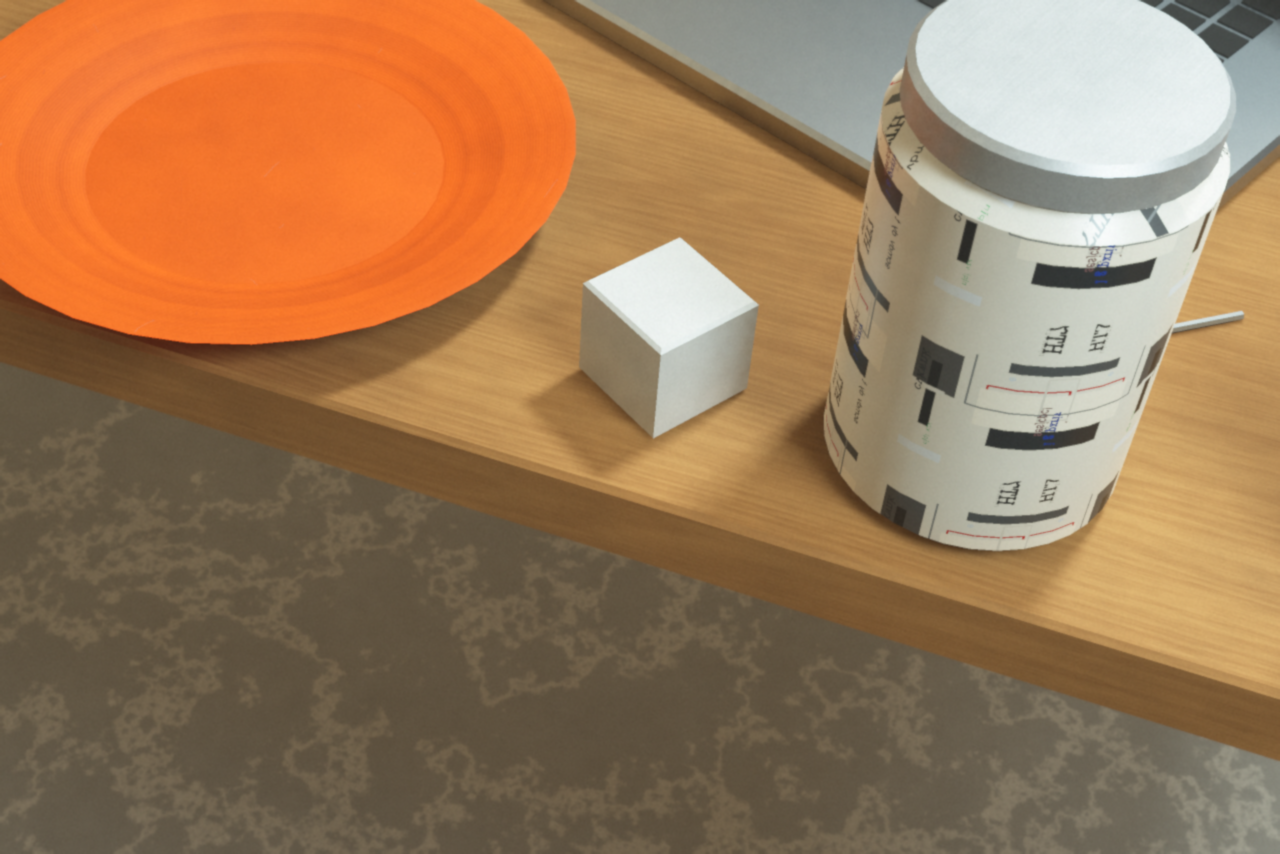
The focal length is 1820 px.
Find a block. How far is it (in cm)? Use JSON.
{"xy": [666, 336], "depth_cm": 53.1}
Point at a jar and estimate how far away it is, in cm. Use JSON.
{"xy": [1022, 262], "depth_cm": 44.7}
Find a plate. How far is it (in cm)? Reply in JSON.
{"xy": [270, 161], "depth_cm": 62.9}
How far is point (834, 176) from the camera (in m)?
0.648
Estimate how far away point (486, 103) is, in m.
0.647
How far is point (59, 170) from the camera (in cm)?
61.5
